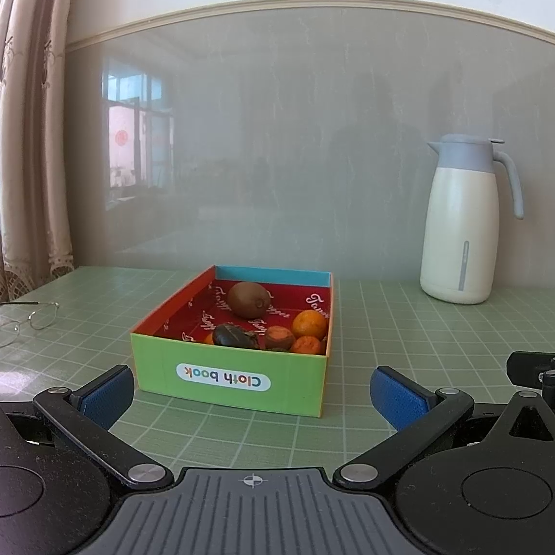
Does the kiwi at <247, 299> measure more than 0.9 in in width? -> yes
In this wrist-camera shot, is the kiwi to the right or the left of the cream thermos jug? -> left
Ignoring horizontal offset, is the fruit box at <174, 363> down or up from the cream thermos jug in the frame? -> down
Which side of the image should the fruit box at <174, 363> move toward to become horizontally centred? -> right
